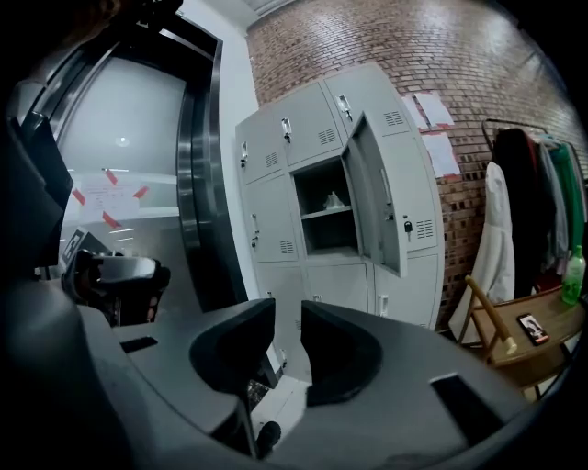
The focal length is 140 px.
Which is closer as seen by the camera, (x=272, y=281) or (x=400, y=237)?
(x=400, y=237)

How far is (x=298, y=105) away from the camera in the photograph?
0.556 metres

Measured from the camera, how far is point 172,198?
62.1 cm

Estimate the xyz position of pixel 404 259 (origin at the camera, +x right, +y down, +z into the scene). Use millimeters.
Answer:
(260, 60, 269)

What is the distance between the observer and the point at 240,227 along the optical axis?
0.787 m

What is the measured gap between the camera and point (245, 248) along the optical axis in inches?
31.49

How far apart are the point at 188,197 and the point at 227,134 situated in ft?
1.601

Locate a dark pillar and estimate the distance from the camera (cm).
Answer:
[198,183], 69.2 cm

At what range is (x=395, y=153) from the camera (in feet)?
1.359

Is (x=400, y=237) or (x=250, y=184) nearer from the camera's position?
(x=400, y=237)

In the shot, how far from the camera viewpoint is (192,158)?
28.22 inches

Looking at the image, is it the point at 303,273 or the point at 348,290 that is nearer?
the point at 348,290

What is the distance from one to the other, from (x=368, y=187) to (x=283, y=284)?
23.67 inches

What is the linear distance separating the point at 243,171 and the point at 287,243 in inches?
19.97

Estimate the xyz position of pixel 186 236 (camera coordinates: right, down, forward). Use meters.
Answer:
(-0.603, 0.015, 0.674)

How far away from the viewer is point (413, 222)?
0.417m

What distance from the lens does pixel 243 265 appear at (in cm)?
76.4

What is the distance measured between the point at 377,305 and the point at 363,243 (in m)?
0.284
